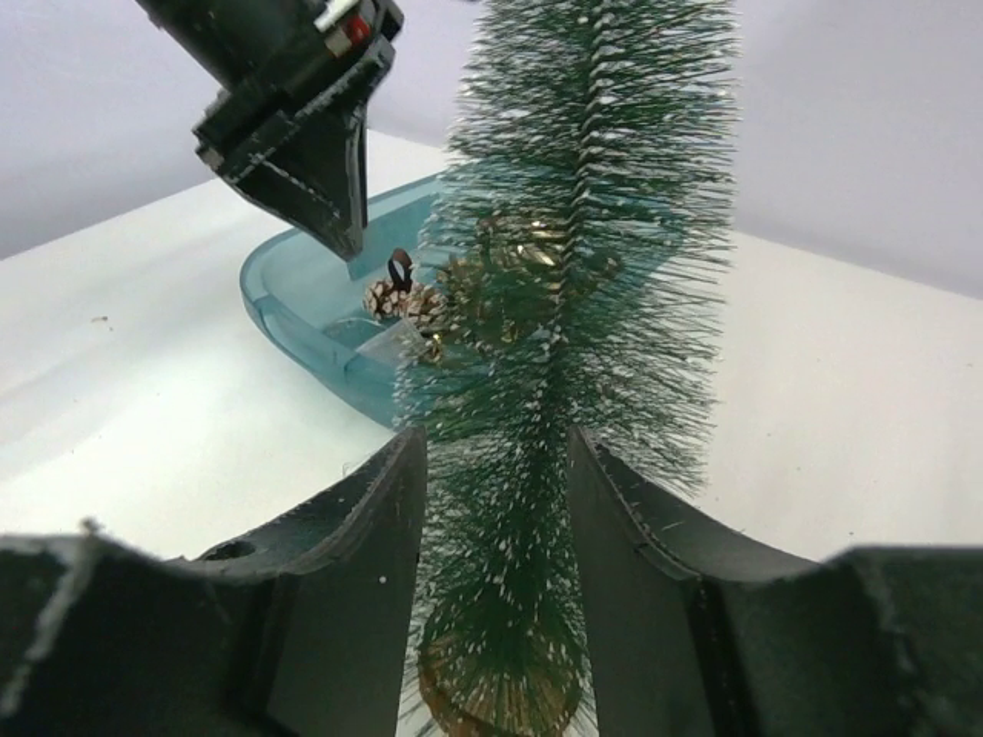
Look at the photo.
(1) Does the tree seen at 581,211 lie on the left-hand or right-hand side of the gripper? Use a full sentence.
Solution: To bring the tool in line with the tree seen at 581,211, nudge it right.
(2) How far forward until the jaws are level with the tree seen at 581,211? Use a full sentence.
Solution: Looking down the gripper's axis, the fingertips are behind the tree seen at 581,211 by 2.5 in.
